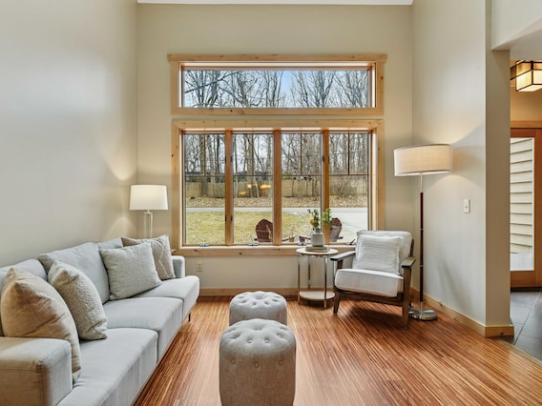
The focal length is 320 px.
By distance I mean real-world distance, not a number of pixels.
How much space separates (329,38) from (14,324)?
4.34 meters

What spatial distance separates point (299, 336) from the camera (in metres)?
2.87

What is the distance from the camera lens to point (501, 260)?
2.92m

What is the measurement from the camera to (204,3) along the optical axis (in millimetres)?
4092

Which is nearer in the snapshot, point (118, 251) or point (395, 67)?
point (118, 251)

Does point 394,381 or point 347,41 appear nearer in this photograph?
point 394,381

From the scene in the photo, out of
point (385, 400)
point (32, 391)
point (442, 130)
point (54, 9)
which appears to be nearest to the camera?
point (32, 391)

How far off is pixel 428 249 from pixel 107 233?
12.1ft

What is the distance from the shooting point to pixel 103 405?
128cm

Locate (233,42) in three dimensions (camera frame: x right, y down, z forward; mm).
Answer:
(-496, -2099, 4123)

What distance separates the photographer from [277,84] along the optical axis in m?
4.28

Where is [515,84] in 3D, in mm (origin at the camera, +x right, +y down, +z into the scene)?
(2988, -1453, 3970)

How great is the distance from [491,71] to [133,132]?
390cm

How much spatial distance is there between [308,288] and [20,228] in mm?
3143

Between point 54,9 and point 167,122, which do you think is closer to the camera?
point 54,9

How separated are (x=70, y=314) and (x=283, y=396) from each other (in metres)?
1.18

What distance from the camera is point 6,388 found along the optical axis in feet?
3.71

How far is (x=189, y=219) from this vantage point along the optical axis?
4.30 m

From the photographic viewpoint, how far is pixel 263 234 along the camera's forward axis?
170 inches

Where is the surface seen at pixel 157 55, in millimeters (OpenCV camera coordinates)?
(-1486, -1932, 4108)

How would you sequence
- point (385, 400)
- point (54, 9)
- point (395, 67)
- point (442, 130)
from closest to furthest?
1. point (385, 400)
2. point (54, 9)
3. point (442, 130)
4. point (395, 67)

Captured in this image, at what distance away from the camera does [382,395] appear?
2.01 m

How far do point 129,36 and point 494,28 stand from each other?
3885 mm
